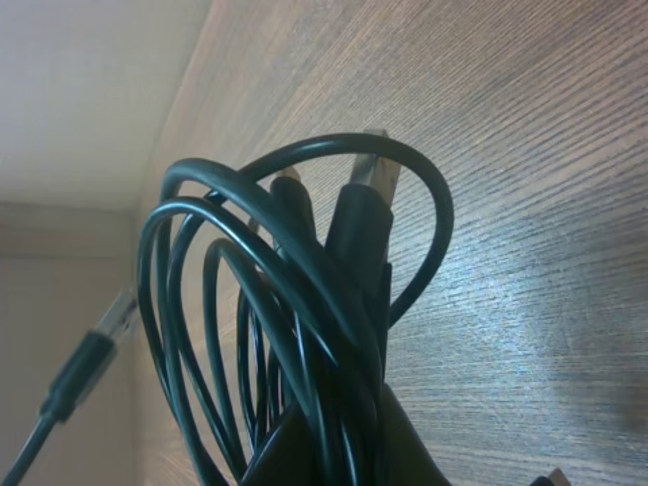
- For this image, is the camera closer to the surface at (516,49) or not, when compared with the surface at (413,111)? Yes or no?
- Yes
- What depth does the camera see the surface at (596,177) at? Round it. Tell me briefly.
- About 13cm from the camera.
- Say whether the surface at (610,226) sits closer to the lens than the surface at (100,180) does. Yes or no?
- Yes
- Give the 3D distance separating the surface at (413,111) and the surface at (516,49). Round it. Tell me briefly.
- Roughly 6cm.
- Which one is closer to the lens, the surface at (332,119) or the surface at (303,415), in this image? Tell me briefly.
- The surface at (303,415) sits closer.
